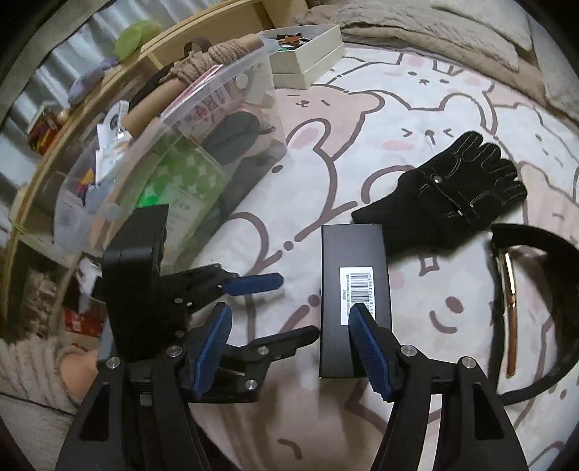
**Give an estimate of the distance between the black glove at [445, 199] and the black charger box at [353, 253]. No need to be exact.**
about 156 millimetres

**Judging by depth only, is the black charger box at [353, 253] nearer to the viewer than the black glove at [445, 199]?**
yes

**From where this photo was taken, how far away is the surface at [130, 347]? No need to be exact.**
about 90 millimetres

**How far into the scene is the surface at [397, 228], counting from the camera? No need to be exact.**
about 206 millimetres

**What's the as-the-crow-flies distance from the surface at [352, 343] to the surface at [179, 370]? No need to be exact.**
about 91 millimetres

